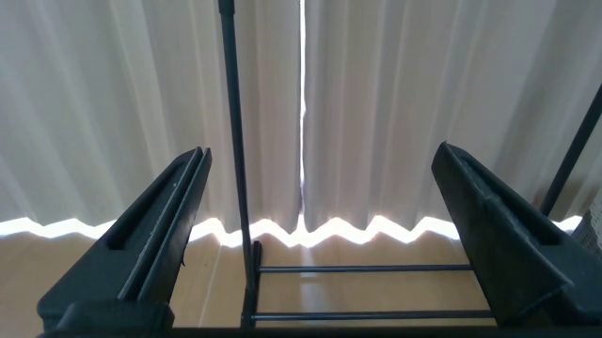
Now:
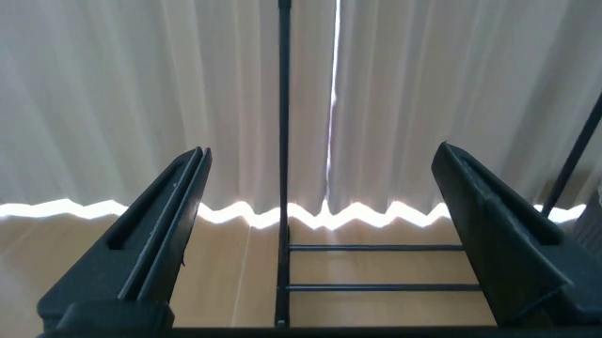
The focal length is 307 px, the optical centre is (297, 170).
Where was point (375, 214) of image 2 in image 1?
[355, 230]
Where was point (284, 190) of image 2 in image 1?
[244, 207]
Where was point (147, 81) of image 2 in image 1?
[99, 91]
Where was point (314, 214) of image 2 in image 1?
[289, 231]
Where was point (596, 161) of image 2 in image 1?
[589, 172]
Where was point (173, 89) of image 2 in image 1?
[129, 100]
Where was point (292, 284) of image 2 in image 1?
[259, 312]
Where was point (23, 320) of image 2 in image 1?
out of view
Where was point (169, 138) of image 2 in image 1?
[129, 152]
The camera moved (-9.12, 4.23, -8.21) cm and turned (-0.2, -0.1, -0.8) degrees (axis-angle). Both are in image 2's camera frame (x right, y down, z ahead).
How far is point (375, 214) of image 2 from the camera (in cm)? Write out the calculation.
In image 1: (355, 230)
Lens distortion: small
Without the rotation = (355, 230) rotated by (0.2, 0.1, 0.8) degrees = (355, 230)
Disparity in x = 355 - 375 = -20 px
Pixels from centre = 355 - 297 = 58 px
Depth = (focal length · move right - pixels from centre · move ahead) / disparity = (307 · (-9.12) - 58 · (-8.21)) / (-20) = (-2799.84 - (-476.18)) / (-20) = -2323.66 / (-20) = 116.2 cm
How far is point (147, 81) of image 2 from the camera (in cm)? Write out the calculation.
In image 1: (99, 91)
Lens distortion: small
Without the rotation = (99, 91) rotated by (0.2, 0.1, 0.8) degrees = (101, 87)
Disparity in x = 101 - 147 = -46 px
Pixels from centre = 101 - 297 = -196 px
Depth = (focal length · move right - pixels from centre · move ahead) / disparity = (307 · (-9.12) - (-196) · (-8.21)) / (-46) = (-2799.84 - 1609.16) / (-46) = -4409 / (-46) = 95.8 cm
